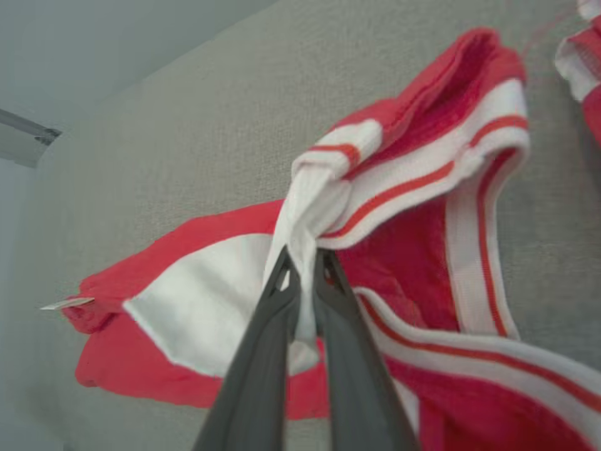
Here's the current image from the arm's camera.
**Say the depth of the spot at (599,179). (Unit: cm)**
about 14.3 centimetres

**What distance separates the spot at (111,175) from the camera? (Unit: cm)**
about 36.3 centimetres

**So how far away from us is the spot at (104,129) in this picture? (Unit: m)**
about 0.399 metres

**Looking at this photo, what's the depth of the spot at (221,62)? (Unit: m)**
about 0.296 metres

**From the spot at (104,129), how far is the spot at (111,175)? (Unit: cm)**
about 8.3 centimetres

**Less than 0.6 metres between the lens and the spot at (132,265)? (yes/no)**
yes

